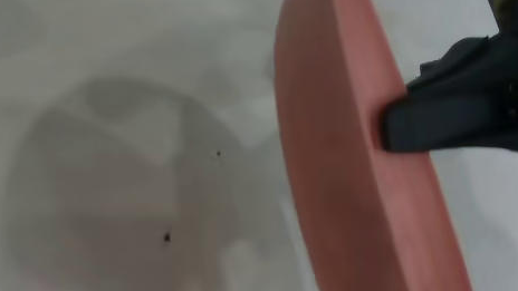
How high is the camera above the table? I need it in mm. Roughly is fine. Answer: ~264 millimetres.
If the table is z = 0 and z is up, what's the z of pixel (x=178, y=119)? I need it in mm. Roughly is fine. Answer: ~0 millimetres.
